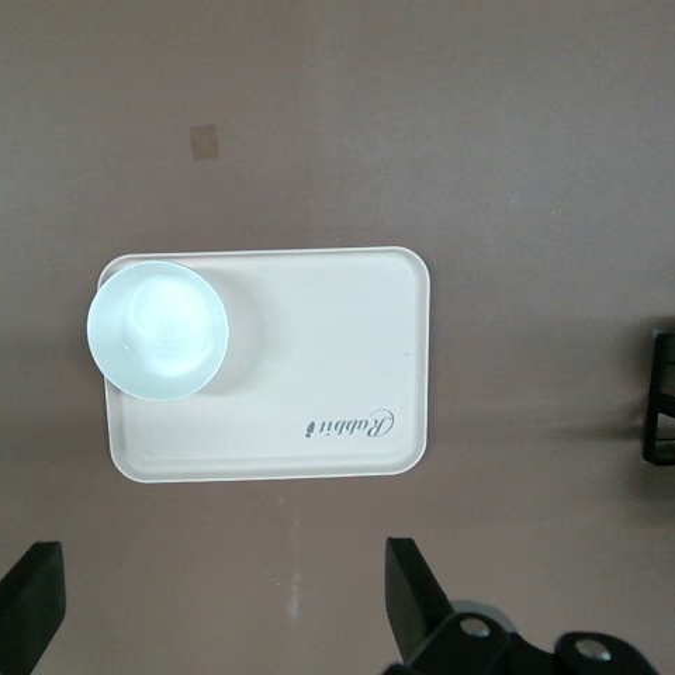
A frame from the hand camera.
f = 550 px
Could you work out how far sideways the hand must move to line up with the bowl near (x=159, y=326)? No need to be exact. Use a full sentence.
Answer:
The lateral shift required before the jaws line up with the bowl near (x=159, y=326) is 8 centimetres left.
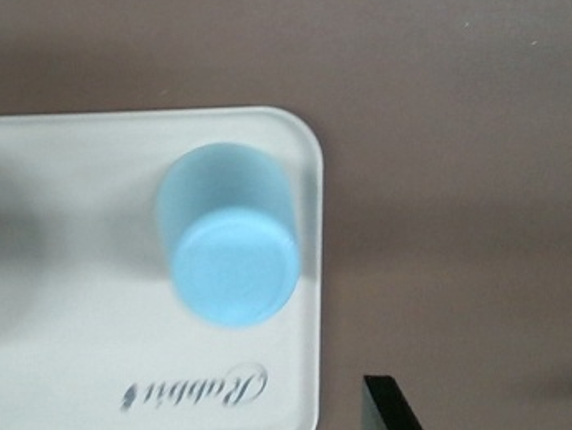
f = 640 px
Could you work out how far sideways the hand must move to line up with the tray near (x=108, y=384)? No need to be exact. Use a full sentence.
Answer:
The lateral shift required before the jaws line up with the tray near (x=108, y=384) is 5 centimetres left.
